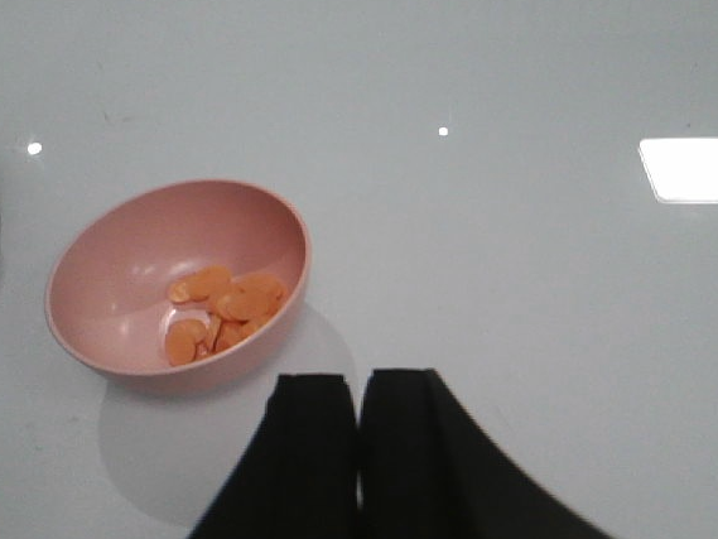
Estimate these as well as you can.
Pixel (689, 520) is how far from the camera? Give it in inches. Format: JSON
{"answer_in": 10.9}

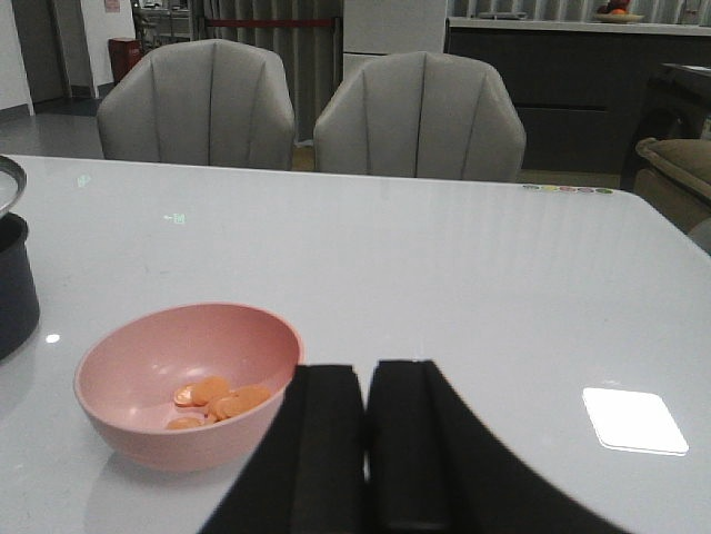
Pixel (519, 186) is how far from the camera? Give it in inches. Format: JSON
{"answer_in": 34.2}

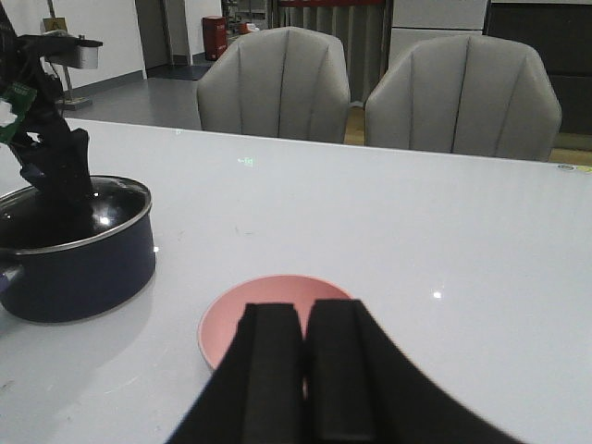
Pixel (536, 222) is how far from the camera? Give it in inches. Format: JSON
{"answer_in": 24.8}

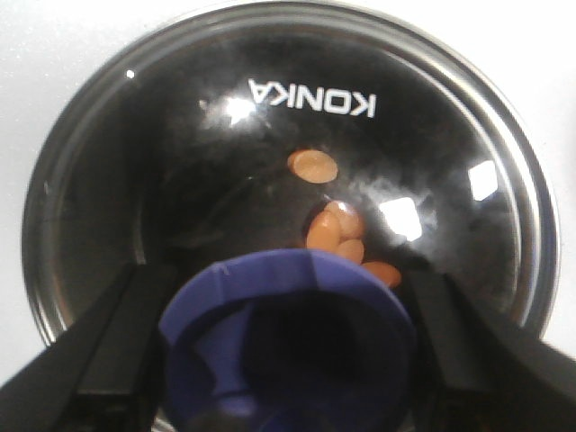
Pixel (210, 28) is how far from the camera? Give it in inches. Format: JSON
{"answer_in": 6.2}

